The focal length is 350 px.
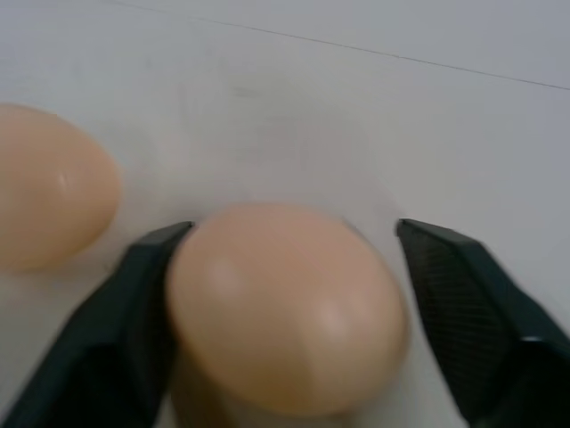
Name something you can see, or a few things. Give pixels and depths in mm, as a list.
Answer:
- egg [285,312]: 62 mm

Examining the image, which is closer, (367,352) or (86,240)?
(367,352)

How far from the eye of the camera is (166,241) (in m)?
0.076

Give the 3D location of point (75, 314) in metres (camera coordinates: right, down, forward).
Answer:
(-0.035, 0.018, 0.060)

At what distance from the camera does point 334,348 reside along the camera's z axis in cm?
6.1

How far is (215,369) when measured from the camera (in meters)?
0.065

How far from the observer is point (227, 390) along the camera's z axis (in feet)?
0.211

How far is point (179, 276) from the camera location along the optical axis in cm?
6.9

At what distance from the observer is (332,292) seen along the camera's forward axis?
0.208ft

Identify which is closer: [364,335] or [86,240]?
[364,335]

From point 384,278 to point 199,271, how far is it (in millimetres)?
36

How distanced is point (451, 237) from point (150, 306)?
0.064 m

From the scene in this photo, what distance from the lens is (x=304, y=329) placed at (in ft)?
0.201

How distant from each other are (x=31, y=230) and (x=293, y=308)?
0.062 meters

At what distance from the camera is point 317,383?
61mm

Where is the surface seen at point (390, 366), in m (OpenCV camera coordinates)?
(0.021, 0.029, 0.067)
